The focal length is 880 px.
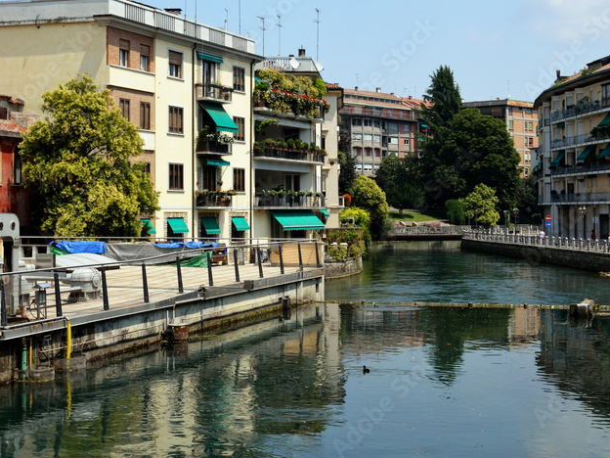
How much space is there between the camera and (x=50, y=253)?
33.3 m

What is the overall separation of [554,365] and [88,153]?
23437 millimetres

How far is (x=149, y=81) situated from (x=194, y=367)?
25.1 metres

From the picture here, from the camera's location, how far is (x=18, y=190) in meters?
40.0

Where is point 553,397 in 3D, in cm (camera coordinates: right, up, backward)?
(622, -422, -2218)

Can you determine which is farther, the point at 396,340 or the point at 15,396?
the point at 396,340

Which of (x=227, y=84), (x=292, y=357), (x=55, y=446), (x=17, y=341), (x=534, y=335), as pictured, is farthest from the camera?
(x=227, y=84)

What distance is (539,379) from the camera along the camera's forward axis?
2462 centimetres

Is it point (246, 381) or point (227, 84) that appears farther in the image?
point (227, 84)

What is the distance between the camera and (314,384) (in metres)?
23.9

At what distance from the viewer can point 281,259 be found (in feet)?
129

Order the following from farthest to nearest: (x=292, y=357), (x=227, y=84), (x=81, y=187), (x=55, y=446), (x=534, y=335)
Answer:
(x=227, y=84), (x=81, y=187), (x=534, y=335), (x=292, y=357), (x=55, y=446)

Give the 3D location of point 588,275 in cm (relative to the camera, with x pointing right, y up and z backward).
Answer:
(1966, -321, -6118)

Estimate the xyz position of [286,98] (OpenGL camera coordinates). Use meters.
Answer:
(-1.24, 8.92, -60.25)

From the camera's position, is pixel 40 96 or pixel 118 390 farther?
pixel 40 96

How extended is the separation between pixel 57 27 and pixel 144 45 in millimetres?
4634

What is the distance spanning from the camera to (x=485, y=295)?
159ft

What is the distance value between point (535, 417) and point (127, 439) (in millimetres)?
9054

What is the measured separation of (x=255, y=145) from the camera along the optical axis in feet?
190

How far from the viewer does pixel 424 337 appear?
32.6 m

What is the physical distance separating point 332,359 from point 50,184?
1781cm

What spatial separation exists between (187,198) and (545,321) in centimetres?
2231

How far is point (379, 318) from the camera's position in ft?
125
